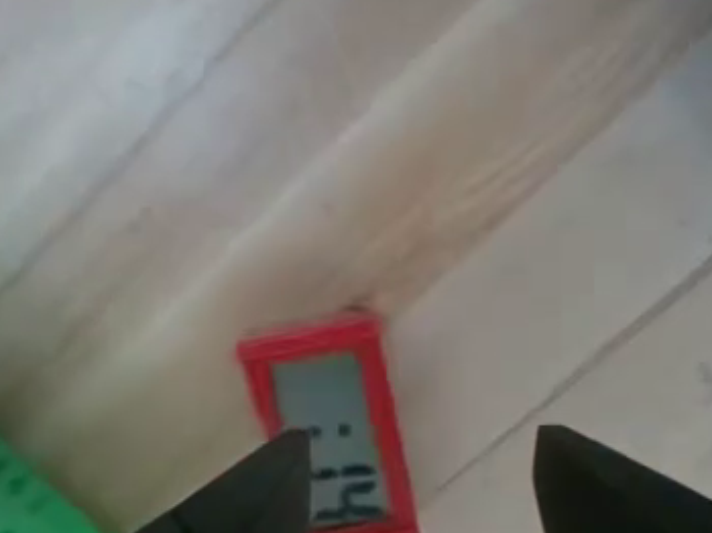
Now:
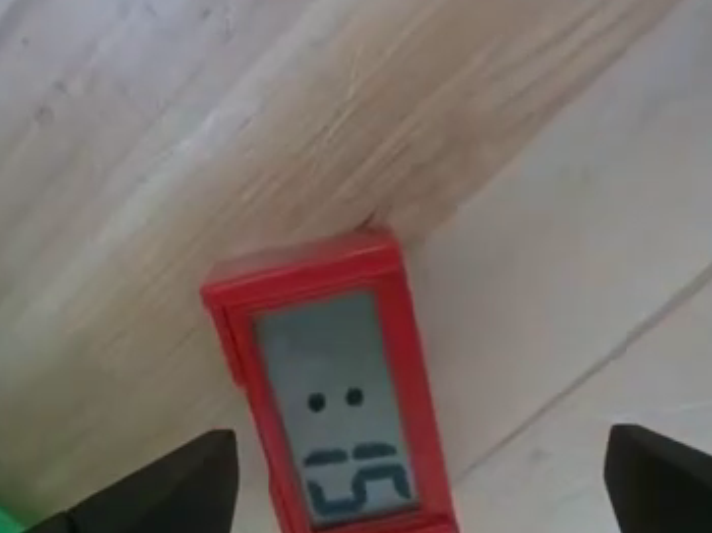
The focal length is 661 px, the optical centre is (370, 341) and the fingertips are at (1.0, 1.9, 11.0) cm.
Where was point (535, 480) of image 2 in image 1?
[486, 501]
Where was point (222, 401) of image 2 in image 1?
[247, 432]
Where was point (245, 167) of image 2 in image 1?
[269, 264]
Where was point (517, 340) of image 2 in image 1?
[469, 392]
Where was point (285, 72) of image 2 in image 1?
[299, 201]
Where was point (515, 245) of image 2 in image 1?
[465, 321]
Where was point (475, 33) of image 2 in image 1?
[431, 174]
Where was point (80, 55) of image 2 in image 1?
[160, 191]
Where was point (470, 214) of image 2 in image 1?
[431, 299]
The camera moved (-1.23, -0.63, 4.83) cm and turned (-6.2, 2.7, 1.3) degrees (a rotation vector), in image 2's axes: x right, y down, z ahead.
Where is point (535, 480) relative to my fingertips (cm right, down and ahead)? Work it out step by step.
Match in image 1: (486, 501)
Lens distortion: small
Corrected for the turn = (486, 501) rotated by (6.2, -2.7, -1.3) degrees = (455, 424)
Disparity in x = 455 - 535 = -80 px
Pixels from centre = 455 - 370 = 85 px
Depth = (focal length × move right - pixels from centre × move ahead) / disparity = (661 × (-1.23) - 85 × 4.83) / (-80) = (-813.03 - 410.55) / (-80) = -1223.58 / (-80) = 15.3 cm
Right of the camera = (x - centre x) × depth / focal length = (535 - 370) × 15.3 / 661 = 3.8 cm
Down from the camera = (y - centre y) × depth / focal length = (480 - 341) × 15.3 / 661 = 3.2 cm
Offset = (right, down, depth) - fingertips = (3.8, 3.2, 15.3) - (1.0, 1.9, 11.0) = (2.8, 1.3, 4.3) cm
Between the fingers? no
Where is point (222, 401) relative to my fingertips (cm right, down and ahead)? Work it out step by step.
Match in image 1: (247, 432)
Lens distortion: small
Corrected for the turn = (247, 432) rotated by (6.2, -2.7, -1.3) degrees = (217, 364)
Disparity in y = 364 - 401 = -37 px
Pixels from centre = 364 - 341 = 23 px
Depth = (focal length × move down - pixels from centre × move ahead) / disparity = (661 × (-0.63) - 23 × 4.83) / (-37) = (-416.43 - 111.09) / (-37) = -527.52 / (-37) = 14.3 cm
Right of the camera = (x - centre x) × depth / focal length = (222 - 370) × 14.3 / 661 = -3.2 cm
Down from the camera = (y - centre y) × depth / focal length = (401 - 341) × 14.3 / 661 = 1.3 cm
Offset = (right, down, depth) - fingertips = (-3.2, 1.3, 14.3) - (1.0, 1.9, 11.0) = (-4.2, -0.6, 3.3) cm
Between the fingers? no
